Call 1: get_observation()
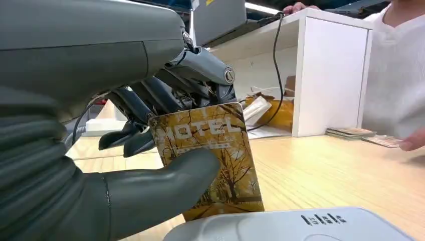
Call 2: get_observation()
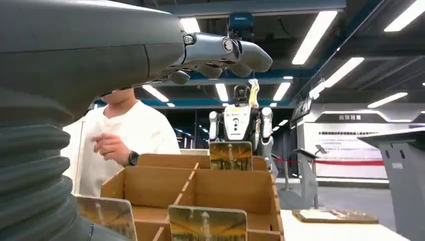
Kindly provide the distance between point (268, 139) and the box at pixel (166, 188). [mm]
1775 mm
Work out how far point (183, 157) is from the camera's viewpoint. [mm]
314 mm
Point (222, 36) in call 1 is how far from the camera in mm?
625 mm
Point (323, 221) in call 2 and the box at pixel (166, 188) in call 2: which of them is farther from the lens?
point (323, 221) in call 2
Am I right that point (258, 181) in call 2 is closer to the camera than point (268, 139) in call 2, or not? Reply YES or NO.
YES
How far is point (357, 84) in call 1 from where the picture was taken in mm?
488 mm
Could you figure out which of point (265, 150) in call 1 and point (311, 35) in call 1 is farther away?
point (311, 35) in call 1
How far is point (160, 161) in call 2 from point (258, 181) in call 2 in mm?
143 mm
